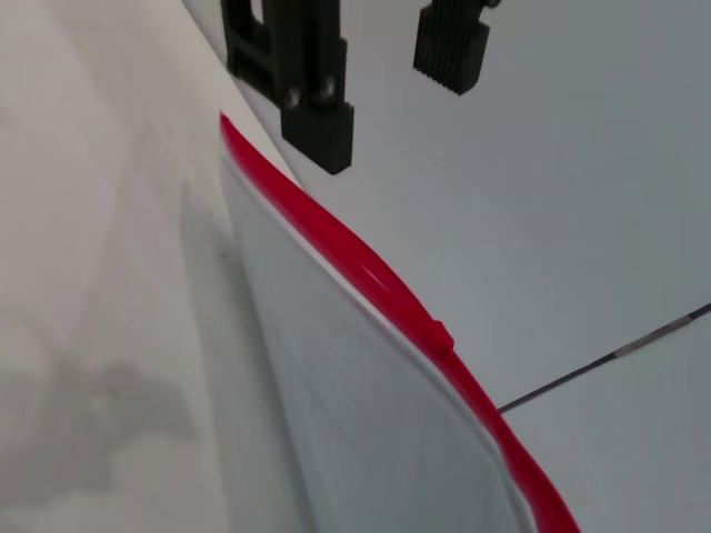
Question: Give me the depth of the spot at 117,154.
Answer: 361 millimetres

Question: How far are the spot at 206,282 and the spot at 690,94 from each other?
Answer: 265 millimetres

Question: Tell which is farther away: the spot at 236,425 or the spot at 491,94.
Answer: The spot at 491,94

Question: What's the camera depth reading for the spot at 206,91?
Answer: 454 millimetres

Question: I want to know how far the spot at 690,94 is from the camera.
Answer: 339 millimetres

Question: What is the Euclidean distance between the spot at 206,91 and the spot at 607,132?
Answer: 257 millimetres

